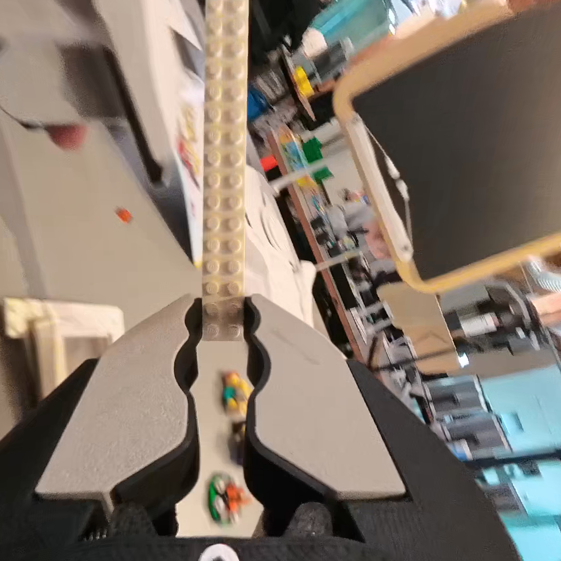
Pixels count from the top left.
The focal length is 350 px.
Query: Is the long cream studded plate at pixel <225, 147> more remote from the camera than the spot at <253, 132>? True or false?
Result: false
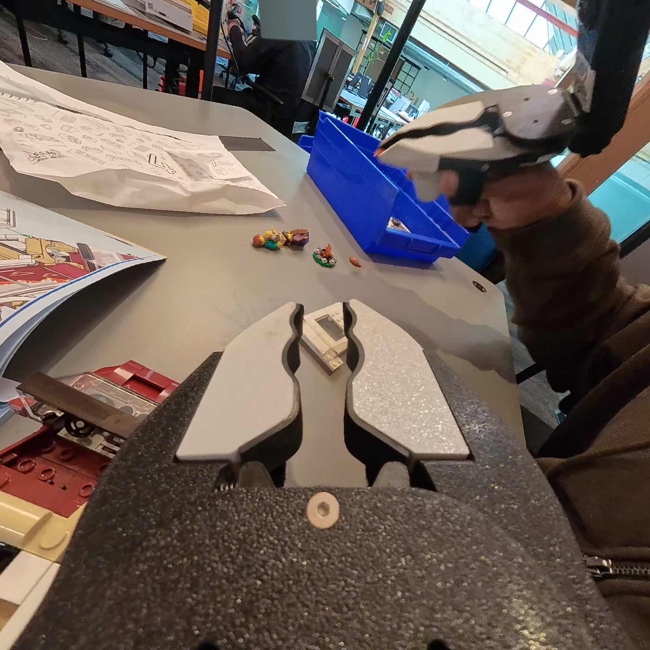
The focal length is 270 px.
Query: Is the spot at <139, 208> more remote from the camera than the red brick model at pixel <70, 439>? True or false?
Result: true
